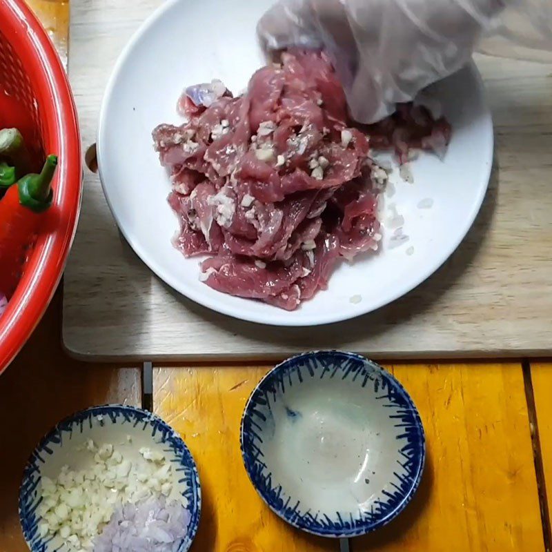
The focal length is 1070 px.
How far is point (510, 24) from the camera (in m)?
0.506
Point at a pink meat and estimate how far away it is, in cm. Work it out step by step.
Pixel: (281, 179)
Edges: (180, 249), (410, 104)
Apparent span = √((410 - 180)² + (249 - 104)²) = 272 px
Physical span ≈ 14.2 cm
Depth = focal length × physical span / apparent span = 1070 × 14.2 / 272 = 55.9 cm
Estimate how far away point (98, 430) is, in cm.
55.8
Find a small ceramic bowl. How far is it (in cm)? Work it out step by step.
Pixel: (333, 444)
Edges: (271, 370), (394, 517)
Apparent span = √((394 - 271)² + (517 - 370)²) = 192 px
Physical span ≈ 10.1 cm
Depth = focal length × physical span / apparent span = 1070 × 10.1 / 192 = 56.3 cm
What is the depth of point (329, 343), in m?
0.572
